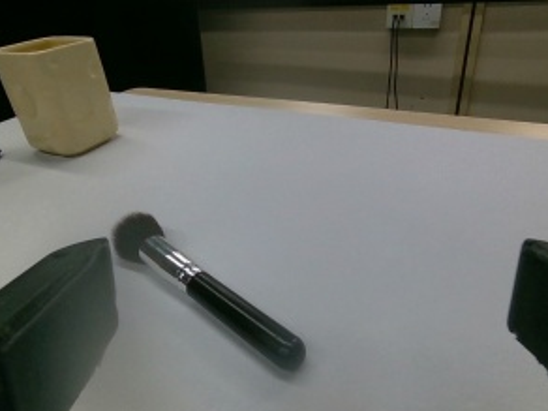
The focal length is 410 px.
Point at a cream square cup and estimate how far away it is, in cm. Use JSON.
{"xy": [51, 70], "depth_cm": 39.3}
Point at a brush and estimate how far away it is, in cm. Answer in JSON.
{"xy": [141, 246], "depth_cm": 26.2}
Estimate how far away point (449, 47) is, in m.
1.335
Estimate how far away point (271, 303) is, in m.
0.232
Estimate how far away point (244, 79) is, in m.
1.752
